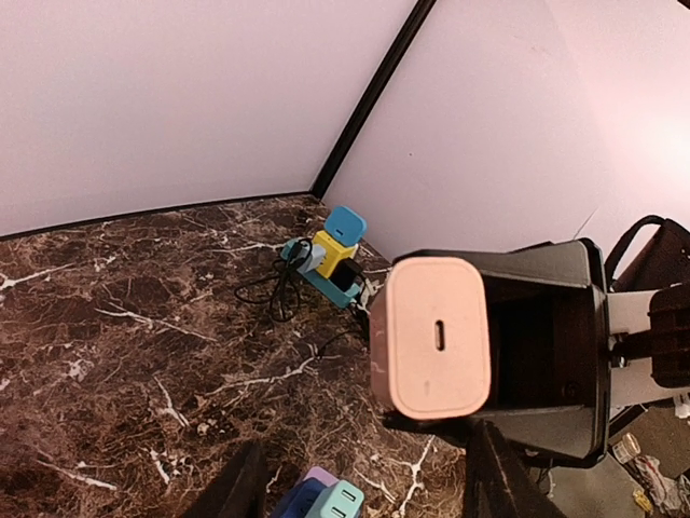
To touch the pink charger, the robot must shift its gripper 0.022 m right, 0.035 m up and 0.015 m forward.
